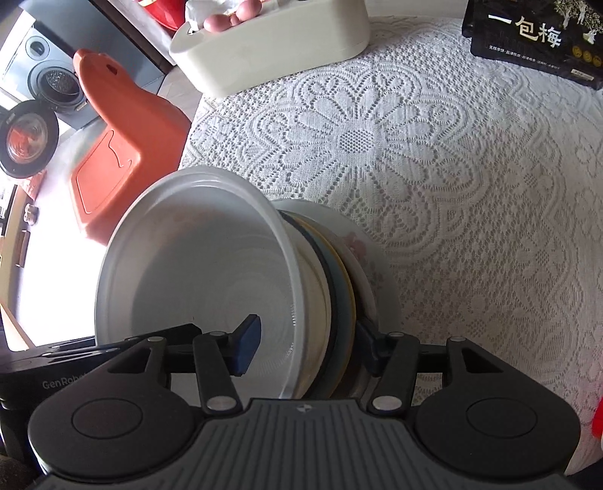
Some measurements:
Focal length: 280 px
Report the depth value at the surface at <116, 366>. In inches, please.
2.5 in
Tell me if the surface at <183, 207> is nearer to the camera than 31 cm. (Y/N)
Y
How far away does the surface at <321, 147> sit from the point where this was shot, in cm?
27.1 cm
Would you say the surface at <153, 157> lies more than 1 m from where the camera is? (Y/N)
N
